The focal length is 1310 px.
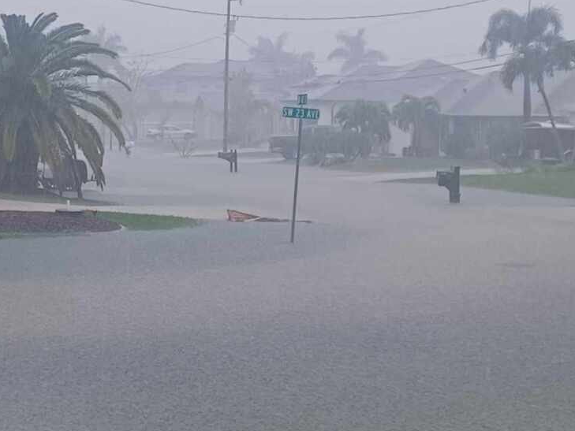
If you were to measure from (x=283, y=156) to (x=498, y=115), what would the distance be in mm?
11687

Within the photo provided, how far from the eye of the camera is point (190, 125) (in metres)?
74.3

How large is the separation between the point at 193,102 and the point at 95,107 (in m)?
46.9

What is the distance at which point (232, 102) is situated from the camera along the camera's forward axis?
2938 inches

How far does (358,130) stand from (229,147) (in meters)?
8.04

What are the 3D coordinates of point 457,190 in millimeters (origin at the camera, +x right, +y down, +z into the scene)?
(4472, -664, 34426)

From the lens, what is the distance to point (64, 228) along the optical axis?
2282 centimetres

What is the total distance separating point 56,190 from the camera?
31903mm

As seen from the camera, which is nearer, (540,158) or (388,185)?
(388,185)

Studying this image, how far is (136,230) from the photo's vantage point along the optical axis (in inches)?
943

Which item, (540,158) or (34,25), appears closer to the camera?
(34,25)

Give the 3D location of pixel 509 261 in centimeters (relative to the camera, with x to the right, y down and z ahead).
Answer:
(338, 71, 1999)

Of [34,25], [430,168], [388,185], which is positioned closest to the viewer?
[34,25]

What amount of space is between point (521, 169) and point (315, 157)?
10.4 m

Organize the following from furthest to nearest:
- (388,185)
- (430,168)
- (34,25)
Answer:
1. (430,168)
2. (388,185)
3. (34,25)

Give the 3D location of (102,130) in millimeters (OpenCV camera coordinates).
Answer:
(-5541, -2547, 38861)

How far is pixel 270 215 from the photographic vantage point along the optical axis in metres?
29.0

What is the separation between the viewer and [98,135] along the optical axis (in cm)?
3083

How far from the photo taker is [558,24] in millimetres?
65033

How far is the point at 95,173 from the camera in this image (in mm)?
30870

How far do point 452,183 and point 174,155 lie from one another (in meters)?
32.0

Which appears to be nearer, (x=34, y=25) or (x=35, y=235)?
(x=35, y=235)

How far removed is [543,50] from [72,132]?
1496 inches
